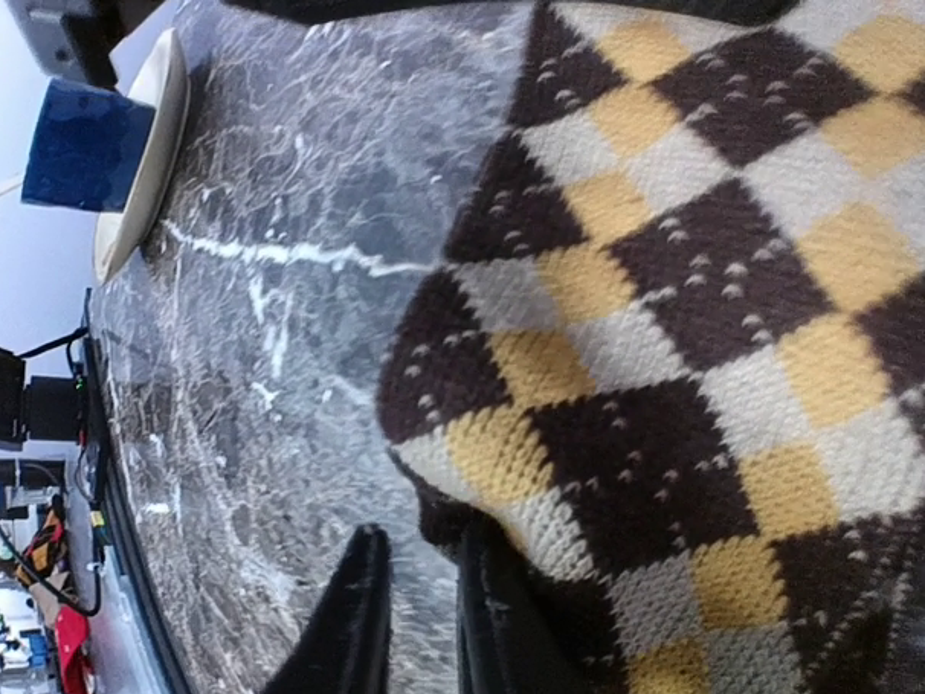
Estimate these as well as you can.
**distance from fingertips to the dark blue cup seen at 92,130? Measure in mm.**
~332 millimeters

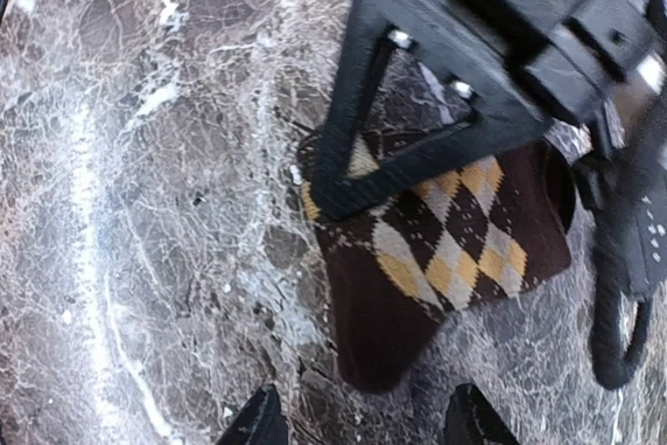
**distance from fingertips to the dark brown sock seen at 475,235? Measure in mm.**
~109 millimeters

